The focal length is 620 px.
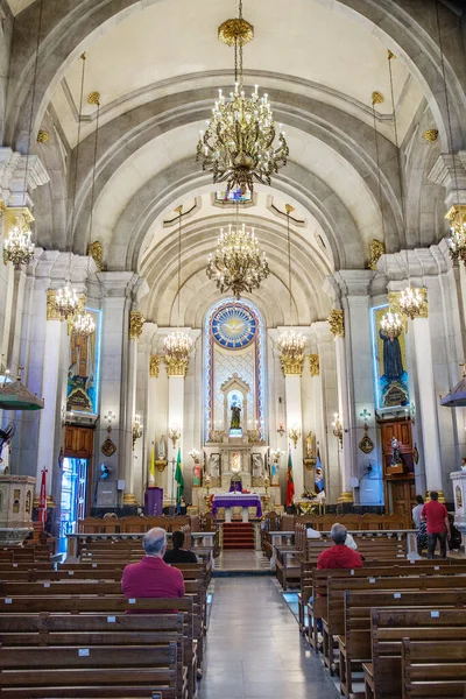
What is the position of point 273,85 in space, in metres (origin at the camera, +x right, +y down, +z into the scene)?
(1.19, -7.80, 18.23)

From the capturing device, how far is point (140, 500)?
76.5 ft

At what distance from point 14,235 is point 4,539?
5.22 m

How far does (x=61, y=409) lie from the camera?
54.3 feet

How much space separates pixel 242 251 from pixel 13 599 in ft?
40.8

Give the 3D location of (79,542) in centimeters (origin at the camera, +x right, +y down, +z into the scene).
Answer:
(-316, 397, 1272)

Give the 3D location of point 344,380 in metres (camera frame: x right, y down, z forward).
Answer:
(3.53, 0.98, 19.56)

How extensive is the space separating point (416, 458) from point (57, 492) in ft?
31.4

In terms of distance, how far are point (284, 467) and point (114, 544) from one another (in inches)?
623

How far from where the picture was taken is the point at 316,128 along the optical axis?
18531 millimetres

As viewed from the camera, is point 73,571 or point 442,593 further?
point 73,571

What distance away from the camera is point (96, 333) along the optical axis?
752 inches

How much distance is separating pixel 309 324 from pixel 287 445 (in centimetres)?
536

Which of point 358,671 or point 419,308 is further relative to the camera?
point 419,308

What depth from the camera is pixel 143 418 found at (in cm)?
2397

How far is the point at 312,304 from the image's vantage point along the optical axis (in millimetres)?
26703

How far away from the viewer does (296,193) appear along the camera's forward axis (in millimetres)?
20219

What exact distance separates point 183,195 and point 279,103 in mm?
4265

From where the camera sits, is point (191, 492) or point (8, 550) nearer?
point (8, 550)

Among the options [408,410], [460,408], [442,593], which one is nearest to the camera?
[442,593]

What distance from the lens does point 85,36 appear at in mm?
13227

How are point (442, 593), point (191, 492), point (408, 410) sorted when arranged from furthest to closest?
1. point (191, 492)
2. point (408, 410)
3. point (442, 593)

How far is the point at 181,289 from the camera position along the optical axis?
91.6 feet
